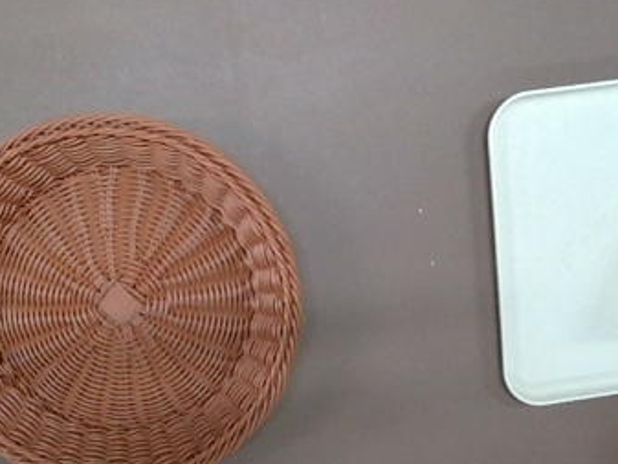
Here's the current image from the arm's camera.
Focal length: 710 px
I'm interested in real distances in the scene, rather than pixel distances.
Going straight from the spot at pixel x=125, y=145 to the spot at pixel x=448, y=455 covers 38.4 centimeters.
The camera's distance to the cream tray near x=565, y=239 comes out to 62.0 centimeters.
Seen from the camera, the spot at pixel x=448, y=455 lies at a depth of 62.7 centimeters.
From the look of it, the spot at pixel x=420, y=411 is 62.1 centimeters from the camera.
